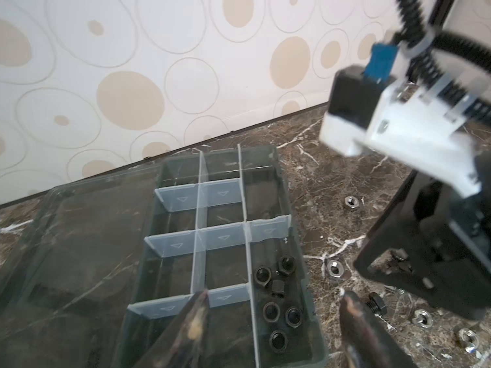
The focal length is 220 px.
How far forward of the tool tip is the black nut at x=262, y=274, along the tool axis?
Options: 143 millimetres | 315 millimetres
143 millimetres
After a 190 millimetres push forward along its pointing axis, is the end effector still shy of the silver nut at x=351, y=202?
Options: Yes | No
Yes
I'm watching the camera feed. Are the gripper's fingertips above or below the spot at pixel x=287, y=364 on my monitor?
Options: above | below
above
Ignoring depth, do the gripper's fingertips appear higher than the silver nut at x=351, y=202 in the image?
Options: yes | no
no
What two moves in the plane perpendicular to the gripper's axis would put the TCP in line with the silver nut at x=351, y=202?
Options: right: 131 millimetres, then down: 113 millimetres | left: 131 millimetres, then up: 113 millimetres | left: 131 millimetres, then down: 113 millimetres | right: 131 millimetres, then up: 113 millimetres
right: 131 millimetres, then down: 113 millimetres
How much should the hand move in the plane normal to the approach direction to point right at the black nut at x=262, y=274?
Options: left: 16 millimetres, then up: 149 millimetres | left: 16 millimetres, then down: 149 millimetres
left: 16 millimetres, then down: 149 millimetres
